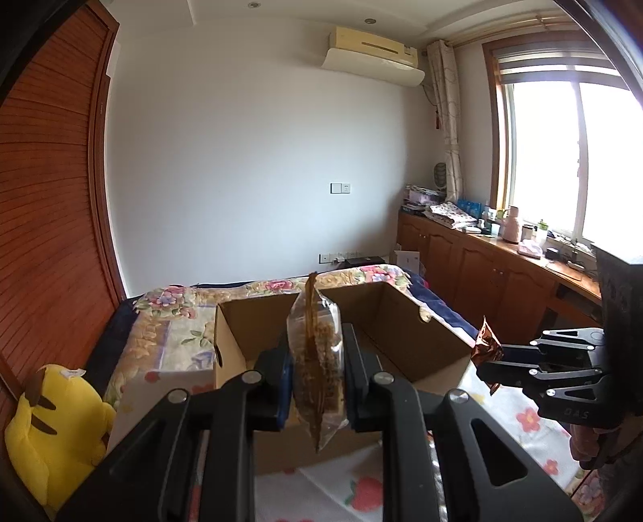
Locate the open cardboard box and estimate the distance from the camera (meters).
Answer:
(406,325), 0.387 meters

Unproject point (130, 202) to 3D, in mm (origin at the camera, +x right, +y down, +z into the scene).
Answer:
(-1468, -498, 1452)

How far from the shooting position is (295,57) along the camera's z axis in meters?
1.398

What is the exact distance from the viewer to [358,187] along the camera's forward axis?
6.456 ft

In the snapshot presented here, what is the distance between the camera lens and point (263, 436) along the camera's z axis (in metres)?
0.170

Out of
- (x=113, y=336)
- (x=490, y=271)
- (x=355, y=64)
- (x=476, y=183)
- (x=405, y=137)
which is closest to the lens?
(x=113, y=336)

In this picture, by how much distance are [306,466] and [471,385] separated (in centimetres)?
30.0

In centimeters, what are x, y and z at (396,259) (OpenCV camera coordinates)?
(65.5, -5.8, 204.0)

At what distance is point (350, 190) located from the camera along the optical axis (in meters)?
1.961

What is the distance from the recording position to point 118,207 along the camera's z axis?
4.675 ft

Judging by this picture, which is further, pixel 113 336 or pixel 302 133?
pixel 302 133

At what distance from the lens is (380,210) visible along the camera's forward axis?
2102 mm

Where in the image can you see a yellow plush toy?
(44, 422)

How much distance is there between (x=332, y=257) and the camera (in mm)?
2138

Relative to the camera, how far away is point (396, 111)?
5.844 feet

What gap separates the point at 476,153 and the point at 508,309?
4.121 feet

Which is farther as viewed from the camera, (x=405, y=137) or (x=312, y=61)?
(x=405, y=137)

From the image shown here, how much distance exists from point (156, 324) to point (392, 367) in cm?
86.4

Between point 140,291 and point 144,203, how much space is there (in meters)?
0.768
